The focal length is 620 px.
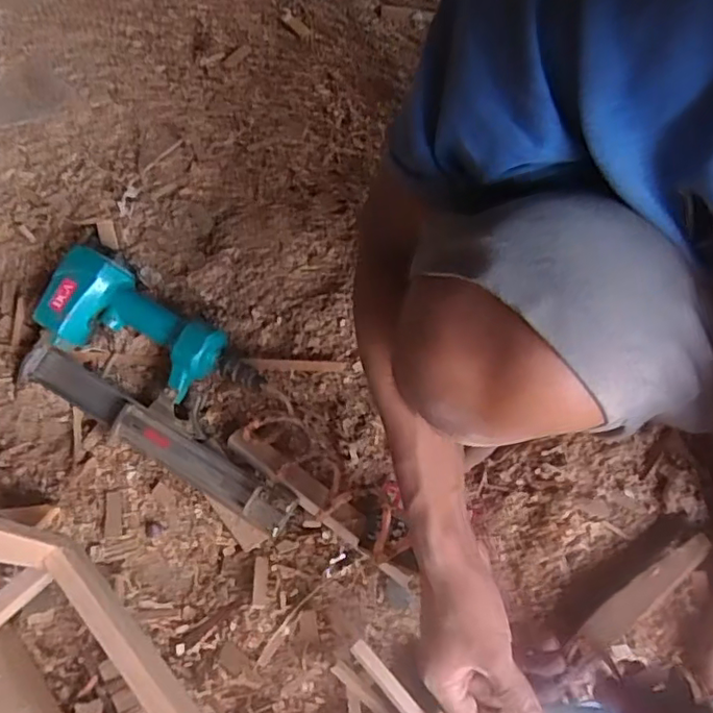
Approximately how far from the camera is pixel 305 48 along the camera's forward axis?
89.6 cm

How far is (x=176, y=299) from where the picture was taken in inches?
28.13

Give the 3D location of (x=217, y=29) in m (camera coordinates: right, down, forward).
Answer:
(-0.207, -0.486, 0.915)

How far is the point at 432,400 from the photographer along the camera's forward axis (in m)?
0.270

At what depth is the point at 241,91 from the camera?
0.865 m

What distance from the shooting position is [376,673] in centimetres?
50.8

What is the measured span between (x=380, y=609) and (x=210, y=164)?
58.7 cm

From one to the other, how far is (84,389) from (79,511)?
124 mm

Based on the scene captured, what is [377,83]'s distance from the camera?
33.98 inches

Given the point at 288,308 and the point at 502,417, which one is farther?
the point at 288,308

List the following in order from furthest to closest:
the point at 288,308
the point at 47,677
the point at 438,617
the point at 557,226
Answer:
the point at 288,308 > the point at 47,677 > the point at 438,617 > the point at 557,226

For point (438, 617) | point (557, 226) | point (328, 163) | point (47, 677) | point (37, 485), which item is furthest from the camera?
point (328, 163)

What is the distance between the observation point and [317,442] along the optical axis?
630mm

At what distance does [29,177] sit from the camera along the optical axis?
2.634 ft

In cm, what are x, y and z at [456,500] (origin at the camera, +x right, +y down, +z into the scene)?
(6.7, 9.7, 41.3)

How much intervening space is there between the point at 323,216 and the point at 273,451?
30.5 centimetres

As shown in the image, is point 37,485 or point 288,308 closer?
point 37,485

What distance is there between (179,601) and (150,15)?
2.743 feet

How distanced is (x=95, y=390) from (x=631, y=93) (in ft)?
1.875

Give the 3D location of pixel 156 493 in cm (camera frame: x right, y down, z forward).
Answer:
(-19.8, 13.6, 60.9)

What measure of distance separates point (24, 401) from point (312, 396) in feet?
1.007

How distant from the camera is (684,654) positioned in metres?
0.551

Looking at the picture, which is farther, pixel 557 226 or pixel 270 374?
pixel 270 374
